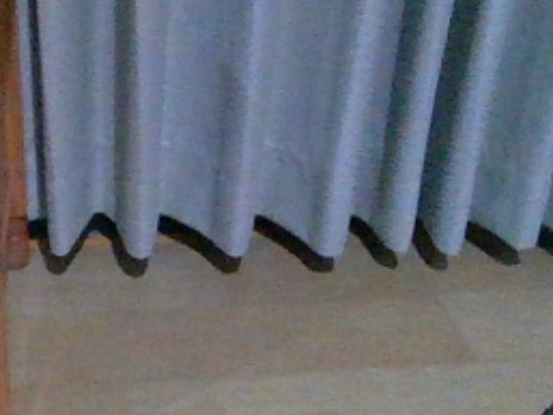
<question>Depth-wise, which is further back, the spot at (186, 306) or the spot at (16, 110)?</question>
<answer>the spot at (186, 306)</answer>
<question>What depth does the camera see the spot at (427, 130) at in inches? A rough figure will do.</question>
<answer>41 inches</answer>
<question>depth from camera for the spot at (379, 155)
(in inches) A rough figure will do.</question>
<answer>42 inches</answer>
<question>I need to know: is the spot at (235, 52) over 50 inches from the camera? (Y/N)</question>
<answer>N</answer>
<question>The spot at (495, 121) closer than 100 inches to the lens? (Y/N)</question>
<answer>Y</answer>
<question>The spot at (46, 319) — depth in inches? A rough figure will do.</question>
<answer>39 inches</answer>
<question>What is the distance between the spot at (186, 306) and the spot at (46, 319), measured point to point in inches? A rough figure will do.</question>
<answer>7 inches</answer>
